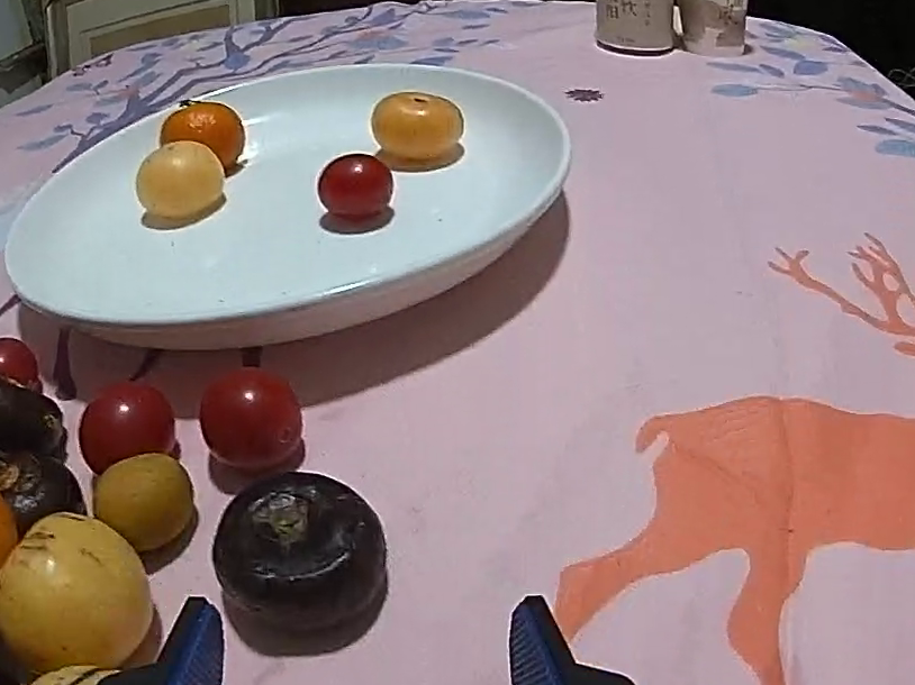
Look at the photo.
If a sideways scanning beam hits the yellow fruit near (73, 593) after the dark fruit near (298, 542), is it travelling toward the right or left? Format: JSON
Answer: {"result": "left"}
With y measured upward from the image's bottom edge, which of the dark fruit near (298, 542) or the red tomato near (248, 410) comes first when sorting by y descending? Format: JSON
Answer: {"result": "the red tomato"}
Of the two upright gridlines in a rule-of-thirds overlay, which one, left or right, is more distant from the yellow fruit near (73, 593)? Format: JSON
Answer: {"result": "right"}
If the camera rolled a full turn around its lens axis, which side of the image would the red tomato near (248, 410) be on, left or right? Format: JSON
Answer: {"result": "left"}
